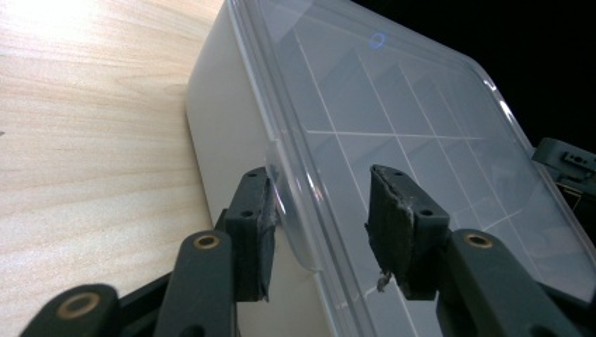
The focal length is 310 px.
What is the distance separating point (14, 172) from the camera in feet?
0.406

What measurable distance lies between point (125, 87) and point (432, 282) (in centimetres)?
17.6

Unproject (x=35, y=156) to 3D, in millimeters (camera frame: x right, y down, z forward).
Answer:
(-113, -5, 130)

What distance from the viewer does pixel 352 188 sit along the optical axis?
0.169m

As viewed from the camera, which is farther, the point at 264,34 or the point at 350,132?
the point at 350,132

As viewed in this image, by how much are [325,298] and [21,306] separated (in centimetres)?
11.2

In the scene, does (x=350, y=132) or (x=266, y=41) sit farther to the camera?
(x=350, y=132)

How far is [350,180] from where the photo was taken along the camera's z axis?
0.561 feet

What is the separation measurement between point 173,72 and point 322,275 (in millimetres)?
169

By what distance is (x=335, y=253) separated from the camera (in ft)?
0.262

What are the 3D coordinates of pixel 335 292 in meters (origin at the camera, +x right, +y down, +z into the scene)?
(0.009, 0.031, 0.076)

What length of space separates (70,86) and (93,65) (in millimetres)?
19

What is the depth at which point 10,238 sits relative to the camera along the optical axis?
0.115 metres

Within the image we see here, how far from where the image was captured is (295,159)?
0.289 feet

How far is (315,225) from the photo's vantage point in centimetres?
8.1

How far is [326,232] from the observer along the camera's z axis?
0.081 meters

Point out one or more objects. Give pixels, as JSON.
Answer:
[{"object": "clear lid", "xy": [422, 141]}]

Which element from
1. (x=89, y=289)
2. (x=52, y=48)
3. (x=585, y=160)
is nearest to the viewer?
(x=89, y=289)
